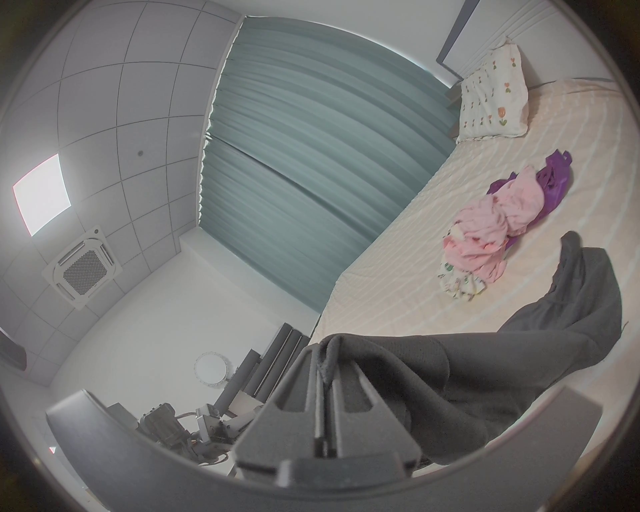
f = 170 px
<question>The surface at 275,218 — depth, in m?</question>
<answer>around 2.16m</answer>
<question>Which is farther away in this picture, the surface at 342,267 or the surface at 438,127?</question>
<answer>the surface at 342,267</answer>
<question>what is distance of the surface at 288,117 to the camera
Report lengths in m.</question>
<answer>around 1.42m</answer>
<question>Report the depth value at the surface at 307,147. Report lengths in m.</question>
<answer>around 1.54m</answer>
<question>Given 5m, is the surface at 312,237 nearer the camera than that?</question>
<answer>yes</answer>
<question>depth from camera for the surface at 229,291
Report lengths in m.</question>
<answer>around 2.75m</answer>
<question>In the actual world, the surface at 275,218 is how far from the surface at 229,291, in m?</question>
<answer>around 1.59m</answer>
